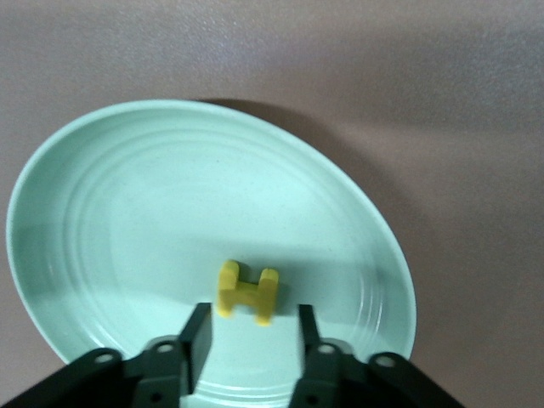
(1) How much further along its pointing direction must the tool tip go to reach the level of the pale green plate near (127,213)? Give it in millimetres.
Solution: Around 11 mm
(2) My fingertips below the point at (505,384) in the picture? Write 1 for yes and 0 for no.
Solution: 0
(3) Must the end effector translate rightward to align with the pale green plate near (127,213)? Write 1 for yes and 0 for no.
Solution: 0
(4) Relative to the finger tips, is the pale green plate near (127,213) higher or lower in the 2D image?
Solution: Higher
